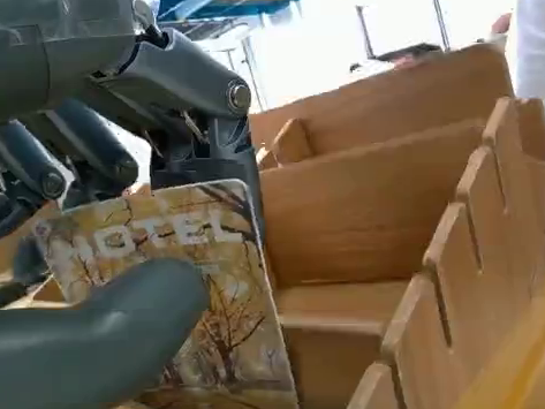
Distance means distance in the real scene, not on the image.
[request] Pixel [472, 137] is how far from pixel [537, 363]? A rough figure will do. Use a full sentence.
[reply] The estimated distance from pixel [472, 137] to pixel [537, 363] is 7 cm.
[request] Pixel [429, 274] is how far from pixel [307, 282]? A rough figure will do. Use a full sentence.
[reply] The estimated distance from pixel [429, 274] to pixel [307, 282] is 10 cm.
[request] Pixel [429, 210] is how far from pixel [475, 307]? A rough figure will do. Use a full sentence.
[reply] The estimated distance from pixel [429, 210] to pixel [475, 307] is 5 cm.
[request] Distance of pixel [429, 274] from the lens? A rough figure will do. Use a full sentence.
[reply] Pixel [429, 274] is at a depth of 11 cm.
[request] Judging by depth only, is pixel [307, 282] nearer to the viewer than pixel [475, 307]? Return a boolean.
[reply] false
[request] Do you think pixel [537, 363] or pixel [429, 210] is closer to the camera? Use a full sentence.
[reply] Between pixel [537, 363] and pixel [429, 210], the one that comes first in depth is pixel [537, 363].
